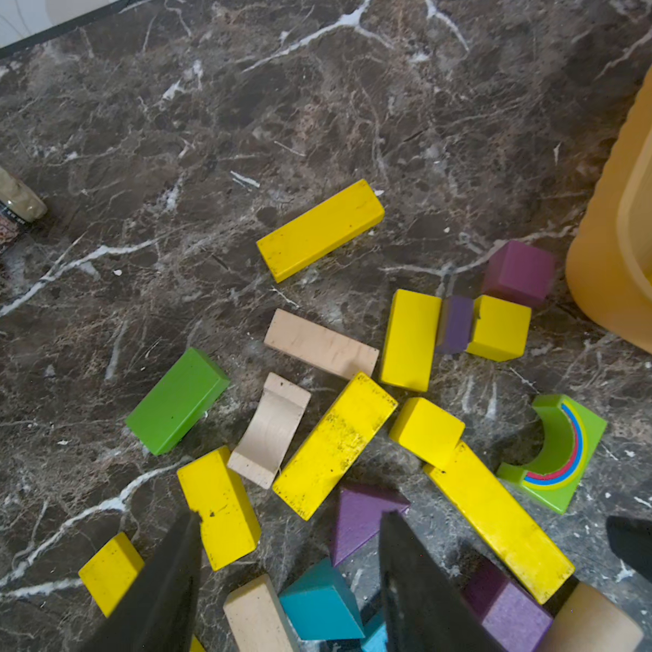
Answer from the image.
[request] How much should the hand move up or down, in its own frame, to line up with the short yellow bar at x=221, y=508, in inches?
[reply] Move 4.0 in down.
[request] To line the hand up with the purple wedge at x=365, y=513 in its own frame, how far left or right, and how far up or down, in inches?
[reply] The gripper should go 1.7 in right and 3.9 in down.
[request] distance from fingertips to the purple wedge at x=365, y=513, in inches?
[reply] I'd put it at 5.3 in.
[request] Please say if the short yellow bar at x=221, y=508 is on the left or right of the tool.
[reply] My answer: left.
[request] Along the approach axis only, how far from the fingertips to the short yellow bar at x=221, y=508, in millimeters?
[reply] Roughly 85 mm.
